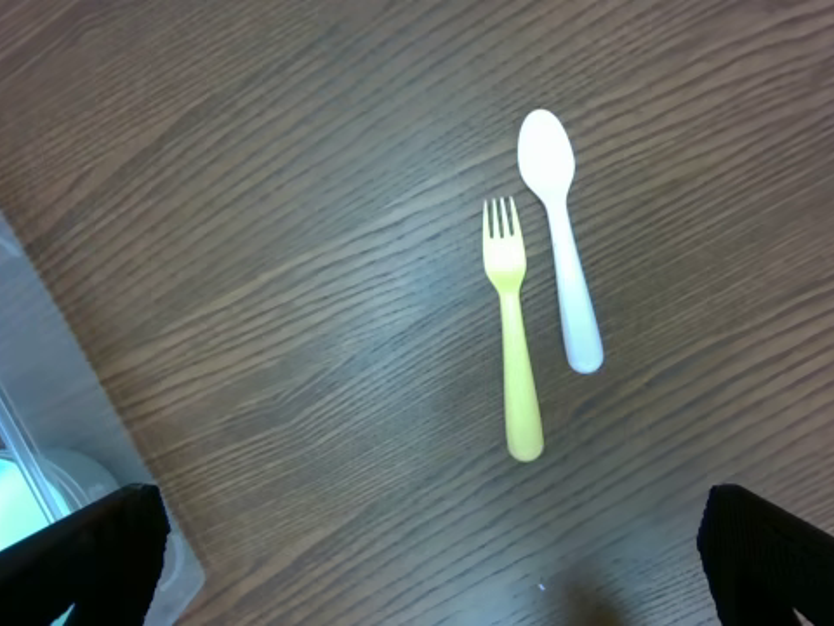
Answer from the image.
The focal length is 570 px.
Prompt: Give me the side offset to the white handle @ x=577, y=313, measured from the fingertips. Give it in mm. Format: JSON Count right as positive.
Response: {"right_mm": 92}

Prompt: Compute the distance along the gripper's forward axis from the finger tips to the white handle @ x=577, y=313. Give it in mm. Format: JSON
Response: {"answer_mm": 240}

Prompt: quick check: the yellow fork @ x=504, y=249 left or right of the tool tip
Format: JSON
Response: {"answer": "right"}

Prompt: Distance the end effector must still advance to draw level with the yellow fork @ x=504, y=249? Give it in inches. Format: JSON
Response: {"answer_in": 10.3}

